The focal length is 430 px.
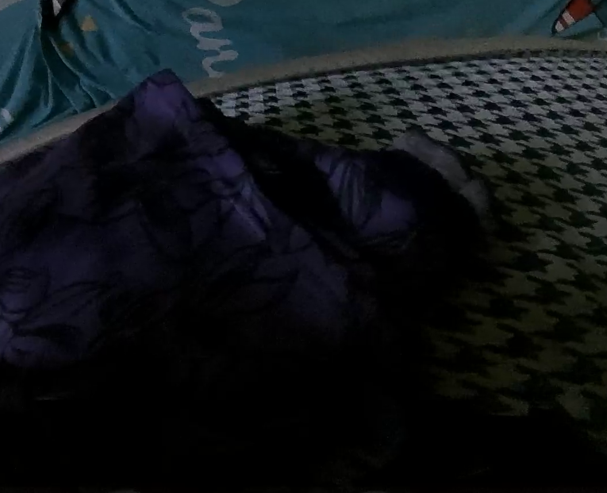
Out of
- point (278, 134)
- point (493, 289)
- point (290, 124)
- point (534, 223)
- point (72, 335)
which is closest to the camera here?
point (72, 335)

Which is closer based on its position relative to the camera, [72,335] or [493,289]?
[72,335]

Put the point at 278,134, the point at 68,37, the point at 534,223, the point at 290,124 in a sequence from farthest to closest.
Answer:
1. the point at 68,37
2. the point at 290,124
3. the point at 278,134
4. the point at 534,223

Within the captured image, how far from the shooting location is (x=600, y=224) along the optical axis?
8.00 inches

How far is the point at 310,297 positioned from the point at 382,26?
33.7cm

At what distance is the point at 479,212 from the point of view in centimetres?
18.5

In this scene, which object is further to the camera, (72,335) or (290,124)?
(290,124)

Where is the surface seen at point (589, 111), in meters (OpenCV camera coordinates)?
(0.238, -0.113, 0.285)

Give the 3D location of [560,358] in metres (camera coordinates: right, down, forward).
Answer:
(0.110, 0.044, 0.154)

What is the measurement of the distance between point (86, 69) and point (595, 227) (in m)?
0.455

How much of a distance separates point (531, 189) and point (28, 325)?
278 mm

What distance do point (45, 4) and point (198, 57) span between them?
0.600 ft

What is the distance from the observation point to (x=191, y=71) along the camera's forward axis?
397 mm

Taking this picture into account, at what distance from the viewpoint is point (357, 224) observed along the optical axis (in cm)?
19.9

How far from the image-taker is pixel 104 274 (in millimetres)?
176

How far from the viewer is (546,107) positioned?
0.295 metres

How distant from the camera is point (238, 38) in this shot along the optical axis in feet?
1.266

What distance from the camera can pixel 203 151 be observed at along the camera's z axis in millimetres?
222

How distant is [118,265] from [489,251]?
179 millimetres

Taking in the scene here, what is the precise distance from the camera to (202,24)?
14.77 inches

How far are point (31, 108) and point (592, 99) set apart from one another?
0.553 m

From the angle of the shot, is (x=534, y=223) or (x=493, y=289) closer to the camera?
(x=493, y=289)

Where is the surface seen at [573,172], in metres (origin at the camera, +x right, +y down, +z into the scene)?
(0.178, -0.050, 0.238)
